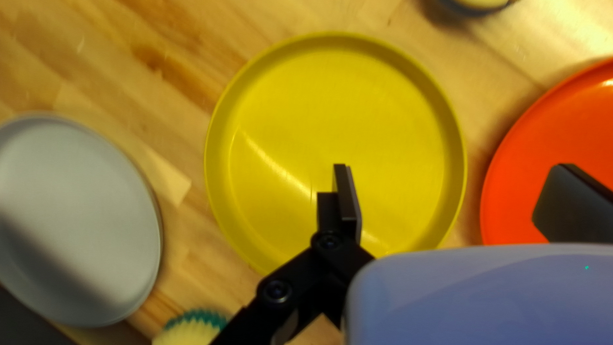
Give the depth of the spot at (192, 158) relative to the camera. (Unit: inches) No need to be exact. Roughly 15 in.
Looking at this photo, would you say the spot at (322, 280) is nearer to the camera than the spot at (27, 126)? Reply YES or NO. YES.
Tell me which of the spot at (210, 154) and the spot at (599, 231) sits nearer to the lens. The spot at (599, 231).
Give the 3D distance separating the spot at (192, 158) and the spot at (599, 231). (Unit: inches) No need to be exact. Roughly 13 in.
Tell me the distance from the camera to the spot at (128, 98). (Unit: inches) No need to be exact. Roughly 14 in.
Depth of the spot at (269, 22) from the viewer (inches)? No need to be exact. Roughly 13 in.
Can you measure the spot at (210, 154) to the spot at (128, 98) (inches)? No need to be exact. Roughly 5 in.
